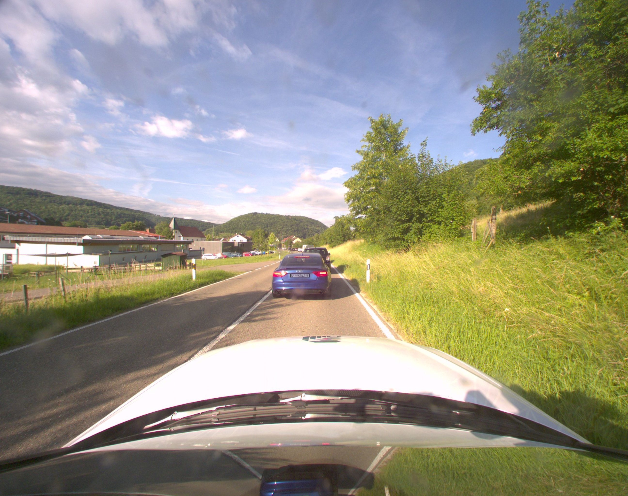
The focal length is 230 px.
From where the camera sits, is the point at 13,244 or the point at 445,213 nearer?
the point at 445,213

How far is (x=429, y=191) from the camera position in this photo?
52.2 ft

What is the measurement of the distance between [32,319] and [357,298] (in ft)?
23.1

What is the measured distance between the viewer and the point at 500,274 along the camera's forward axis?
587 centimetres

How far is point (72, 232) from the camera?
57900 millimetres

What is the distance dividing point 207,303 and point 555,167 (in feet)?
30.9

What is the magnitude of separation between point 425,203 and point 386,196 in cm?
479

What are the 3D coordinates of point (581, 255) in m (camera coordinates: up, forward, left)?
(-0.22, 5.79, -6.50)

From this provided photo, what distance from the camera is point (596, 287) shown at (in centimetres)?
398

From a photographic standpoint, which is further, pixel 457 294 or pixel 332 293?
pixel 332 293

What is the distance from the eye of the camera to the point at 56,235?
5233 centimetres

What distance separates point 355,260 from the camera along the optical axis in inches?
843

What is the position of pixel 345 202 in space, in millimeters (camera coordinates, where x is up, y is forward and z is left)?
(4934, 26757, -3070)

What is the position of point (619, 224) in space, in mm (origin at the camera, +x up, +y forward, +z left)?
(587, 6294, -8068)

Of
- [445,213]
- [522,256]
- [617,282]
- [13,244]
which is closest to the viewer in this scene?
[617,282]

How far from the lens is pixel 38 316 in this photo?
181 inches

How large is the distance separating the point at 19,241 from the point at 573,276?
7057 cm

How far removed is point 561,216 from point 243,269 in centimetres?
1749

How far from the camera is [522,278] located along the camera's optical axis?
5.18 m

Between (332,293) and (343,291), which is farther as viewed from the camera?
(343,291)

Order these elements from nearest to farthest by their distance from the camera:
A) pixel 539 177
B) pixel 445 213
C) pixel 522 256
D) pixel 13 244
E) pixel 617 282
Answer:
pixel 617 282 → pixel 539 177 → pixel 522 256 → pixel 445 213 → pixel 13 244

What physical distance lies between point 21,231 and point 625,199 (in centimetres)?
7929

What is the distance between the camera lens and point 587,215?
6494mm
